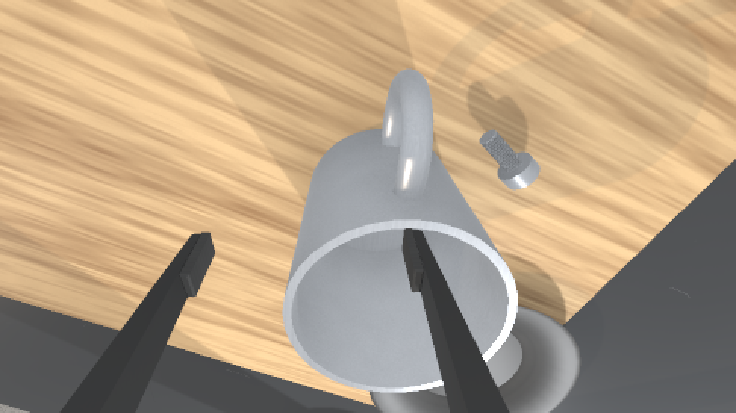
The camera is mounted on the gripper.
Gripper aimed at the bolt seen at (511,164), within 4 centimetres? Write 1 for yes and 0 for no.
0
Gripper needs to face the mug seen at (367,274). What's the shift across and up/down? Answer in a sentence.
Move 2.3 centimetres right and 7.8 centimetres down.
Lining up with the plate seen at (517,371) — what's the left/right and up/down move for the gripper? Answer in a sentence.
Correction is 14.2 centimetres right and 19.3 centimetres down.
